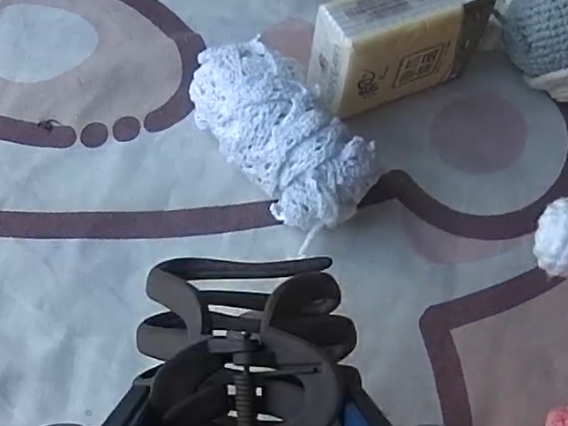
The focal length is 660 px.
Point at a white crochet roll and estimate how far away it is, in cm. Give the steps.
Pixel: (251, 97)
Endpoints: (200, 54), (354, 211)
Size in the image = √((354 − 200)² + (211 − 54)²) = 220 px
Real size ≈ 8.7 cm
Depth = focal length × real size ÷ size in the image = 660 × 8.7 ÷ 220 = 26.1 cm
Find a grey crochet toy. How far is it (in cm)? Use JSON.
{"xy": [550, 18], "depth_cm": 25.6}
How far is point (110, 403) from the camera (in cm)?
24.3
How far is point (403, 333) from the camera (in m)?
0.25
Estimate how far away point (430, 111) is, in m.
0.29
